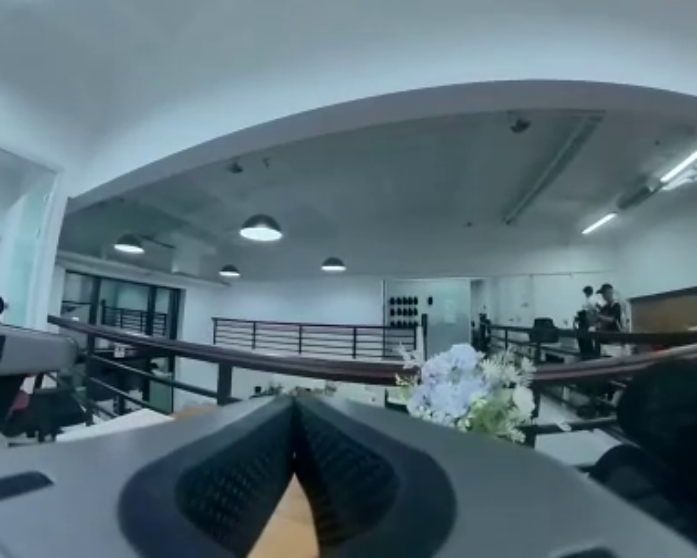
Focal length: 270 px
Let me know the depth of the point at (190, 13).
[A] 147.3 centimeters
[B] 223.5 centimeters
A
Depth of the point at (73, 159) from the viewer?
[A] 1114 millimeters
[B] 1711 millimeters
B
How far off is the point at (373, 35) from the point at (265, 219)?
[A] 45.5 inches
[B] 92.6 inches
B
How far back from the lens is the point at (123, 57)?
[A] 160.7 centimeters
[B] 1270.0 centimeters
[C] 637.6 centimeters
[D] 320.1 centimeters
A
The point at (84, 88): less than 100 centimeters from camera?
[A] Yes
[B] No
B
